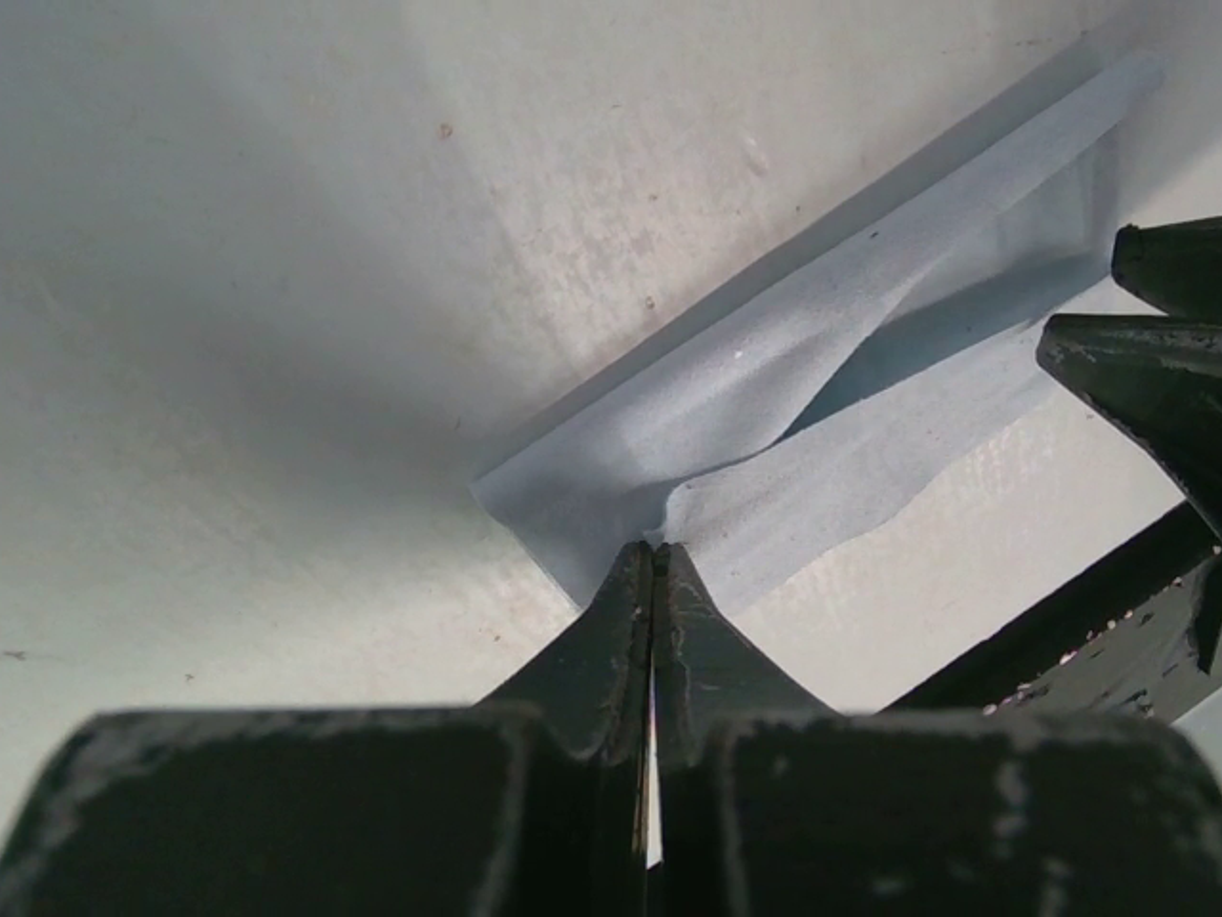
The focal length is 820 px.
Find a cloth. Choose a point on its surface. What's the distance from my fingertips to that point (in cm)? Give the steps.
Where the fingertips would meet: at (654, 559), depth ≈ 14.9 cm
Cloth: at (768, 440), depth ≈ 15.4 cm
Ahead = object depth - fingertip depth = 15.4 - 14.9 = 0.5 cm
Right of the fingertips ≈ 2.1 cm
Down from the fingertips ≈ -2.2 cm
Total distance = √(ahead² + right² + down²) = √(0.5² + 2.1² + (-2.2)²) = 3.1 cm
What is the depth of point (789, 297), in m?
0.138
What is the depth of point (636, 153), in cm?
11.6
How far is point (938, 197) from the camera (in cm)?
14.1
